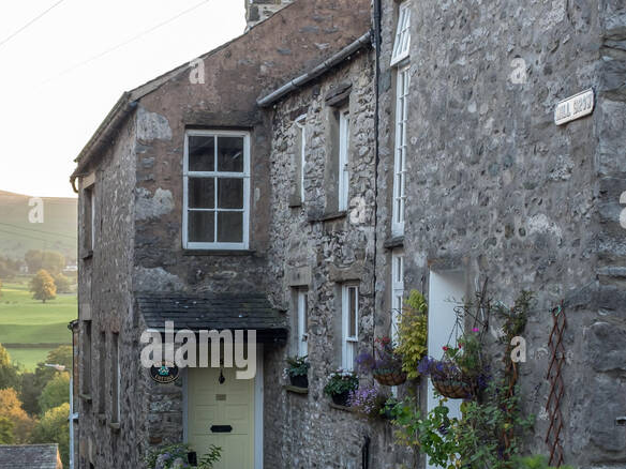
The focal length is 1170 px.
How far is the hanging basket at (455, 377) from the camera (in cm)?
908.2
